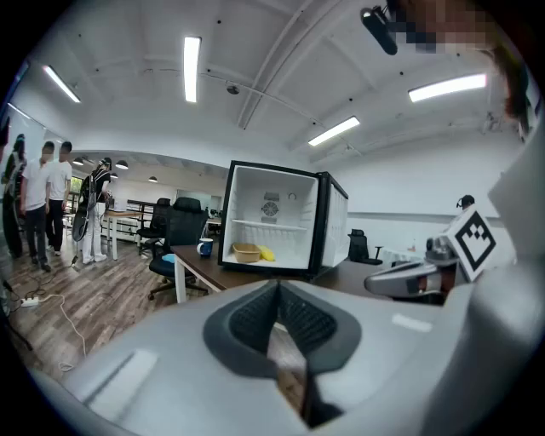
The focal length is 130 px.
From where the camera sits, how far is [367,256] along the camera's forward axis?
2.681 m

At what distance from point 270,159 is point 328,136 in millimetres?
1817

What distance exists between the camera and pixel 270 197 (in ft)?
2.489

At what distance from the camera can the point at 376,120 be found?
1939 millimetres

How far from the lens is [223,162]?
3100 millimetres

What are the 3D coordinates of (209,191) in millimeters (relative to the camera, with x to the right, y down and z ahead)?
(-2359, -961, 4339)

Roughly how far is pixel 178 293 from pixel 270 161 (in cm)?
374.0

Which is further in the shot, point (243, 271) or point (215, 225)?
point (215, 225)

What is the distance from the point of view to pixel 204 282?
1.569 feet

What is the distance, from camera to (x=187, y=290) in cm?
129.6

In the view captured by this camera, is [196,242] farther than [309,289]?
Yes

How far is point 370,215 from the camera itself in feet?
9.695

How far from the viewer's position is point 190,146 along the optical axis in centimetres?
263.3

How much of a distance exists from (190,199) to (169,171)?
3599 millimetres

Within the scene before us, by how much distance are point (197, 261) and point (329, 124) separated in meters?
3.529

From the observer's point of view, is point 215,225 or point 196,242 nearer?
point 196,242

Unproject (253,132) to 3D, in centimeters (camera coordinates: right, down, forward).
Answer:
(-62.3, -247.7, 331.2)

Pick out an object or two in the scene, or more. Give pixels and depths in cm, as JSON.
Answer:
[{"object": "container", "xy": [247, 253], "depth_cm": 52.1}, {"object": "office chair", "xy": [184, 235], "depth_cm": 135.7}]
